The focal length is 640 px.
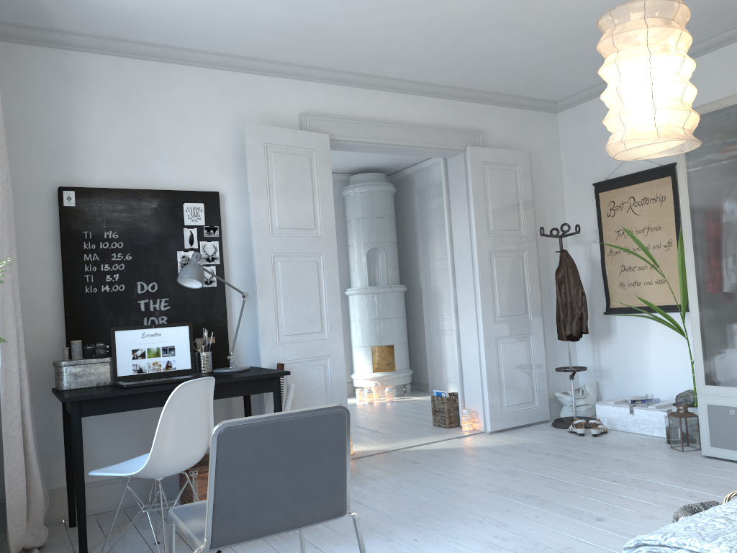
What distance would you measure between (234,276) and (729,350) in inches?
202

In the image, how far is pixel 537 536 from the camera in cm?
289

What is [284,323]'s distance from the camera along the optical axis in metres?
4.25

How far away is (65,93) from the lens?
3805 mm

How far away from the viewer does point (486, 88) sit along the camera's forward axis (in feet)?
17.2

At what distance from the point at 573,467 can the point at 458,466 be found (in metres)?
0.72

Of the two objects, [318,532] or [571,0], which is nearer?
[318,532]

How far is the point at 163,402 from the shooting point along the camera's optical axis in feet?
10.7

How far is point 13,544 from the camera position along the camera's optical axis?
2876 mm

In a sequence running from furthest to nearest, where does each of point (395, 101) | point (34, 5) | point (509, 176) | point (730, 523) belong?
point (509, 176)
point (395, 101)
point (34, 5)
point (730, 523)

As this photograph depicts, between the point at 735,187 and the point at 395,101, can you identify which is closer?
the point at 395,101

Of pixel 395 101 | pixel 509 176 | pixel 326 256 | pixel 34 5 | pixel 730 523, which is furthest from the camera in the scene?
pixel 509 176

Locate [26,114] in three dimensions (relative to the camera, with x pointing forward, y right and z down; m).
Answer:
(3.69, -1.98, -1.00)

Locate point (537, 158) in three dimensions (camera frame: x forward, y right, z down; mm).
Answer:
(5716, 1518, -1159)

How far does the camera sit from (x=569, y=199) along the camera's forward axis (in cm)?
579

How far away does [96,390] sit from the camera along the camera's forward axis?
3.24 metres

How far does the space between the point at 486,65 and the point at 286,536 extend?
354 centimetres

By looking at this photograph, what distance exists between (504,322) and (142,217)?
9.69ft

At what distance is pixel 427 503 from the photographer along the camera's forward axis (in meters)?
3.46

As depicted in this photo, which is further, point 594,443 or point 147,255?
point 594,443

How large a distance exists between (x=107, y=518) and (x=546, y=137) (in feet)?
15.2

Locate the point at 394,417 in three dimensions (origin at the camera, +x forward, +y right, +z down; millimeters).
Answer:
(6266, 258, 1267)

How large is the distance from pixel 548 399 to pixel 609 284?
1.11m
